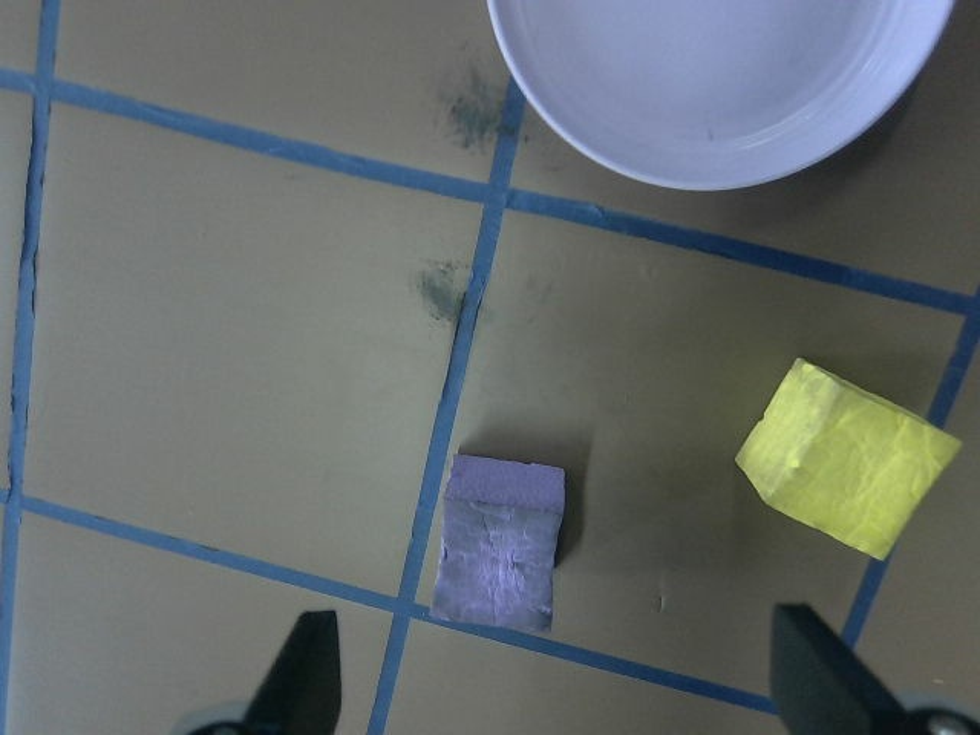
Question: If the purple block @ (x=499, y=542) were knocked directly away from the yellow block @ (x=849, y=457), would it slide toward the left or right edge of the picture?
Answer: Left

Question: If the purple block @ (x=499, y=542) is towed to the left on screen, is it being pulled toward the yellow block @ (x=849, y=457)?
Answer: No

